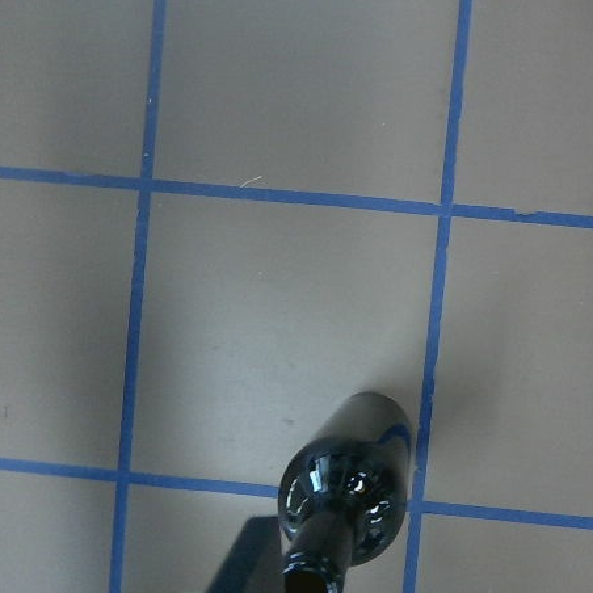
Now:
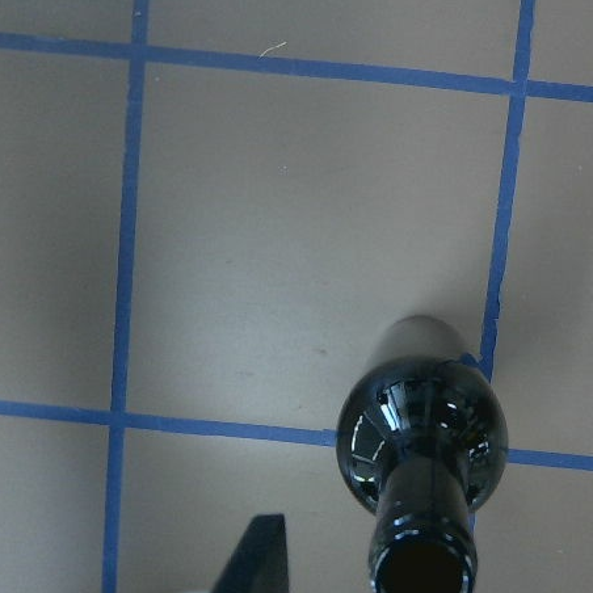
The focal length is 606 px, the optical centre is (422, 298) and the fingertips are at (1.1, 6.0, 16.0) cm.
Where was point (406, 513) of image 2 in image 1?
[300, 550]
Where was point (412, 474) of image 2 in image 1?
[316, 525]
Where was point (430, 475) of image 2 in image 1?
[330, 527]
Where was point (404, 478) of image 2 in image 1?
[310, 527]
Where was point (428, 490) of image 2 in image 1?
[323, 536]
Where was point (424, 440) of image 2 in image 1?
[335, 501]
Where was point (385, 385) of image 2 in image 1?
[316, 456]
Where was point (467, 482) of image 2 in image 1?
[363, 532]
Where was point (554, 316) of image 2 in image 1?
[478, 393]
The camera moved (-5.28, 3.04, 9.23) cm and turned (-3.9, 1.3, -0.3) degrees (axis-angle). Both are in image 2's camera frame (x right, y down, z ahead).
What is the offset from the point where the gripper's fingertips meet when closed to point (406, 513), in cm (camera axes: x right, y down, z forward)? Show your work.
Same point in image 1: (300, 550)
Lens distortion: small
Without the rotation = (300, 550) rotated by (3.9, -1.3, 0.3) degrees = (288, 503)
Shift in x = 288 - 406 = -118 px
Pixels from centre = 288 - 422 = -134 px
Depth = (focal length * move right - pixels from centre * move ahead) / shift = (606 * (-5.28) - (-134) * 9.23) / (-118) = (-3199.68 - (-1236.82)) / (-118) = -1962.86 / (-118) = 16.6 cm
Right of the camera = (x - centre x) * depth / focal length = (406 - 422) * 16.6 / 606 = -0.4 cm
Down from the camera = (y - centre y) * depth / focal length = (513 - 298) * 16.6 / 606 = 5.9 cm
Offset = (right, down, depth) - fingertips = (-0.4, 5.9, 16.6) - (1.1, 6.0, 16.0) = (-1.5, -0.1, 0.6) cm
If I closed now, would that point be between the fingertips? maybe
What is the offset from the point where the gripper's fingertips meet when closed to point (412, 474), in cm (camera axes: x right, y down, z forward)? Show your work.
Same point in image 1: (316, 525)
Lens distortion: small
Without the rotation = (316, 525) rotated by (3.9, -1.3, 0.3) degrees = (303, 479)
Shift in x = 303 - 412 = -109 px
Pixels from centre = 303 - 422 = -119 px
Depth = (focal length * move right - pixels from centre * move ahead) / shift = (606 * (-5.28) - (-119) * 9.23) / (-109) = (-3199.68 - (-1098.37)) / (-109) = -2101.31 / (-109) = 19.3 cm
Right of the camera = (x - centre x) * depth / focal length = (412 - 422) * 19.3 / 606 = -0.3 cm
Down from the camera = (y - centre y) * depth / focal length = (474 - 298) * 19.3 / 606 = 5.6 cm
Offset = (right, down, depth) - fingertips = (-0.3, 5.6, 19.3) - (1.1, 6.0, 16.0) = (-1.4, -0.4, 3.3) cm
If I closed now, would that point be between the fingertips? no
